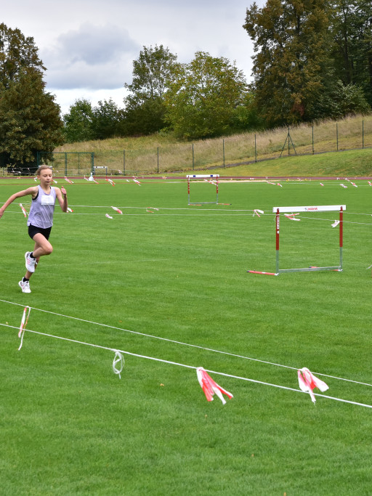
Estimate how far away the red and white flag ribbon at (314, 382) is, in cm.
714.1
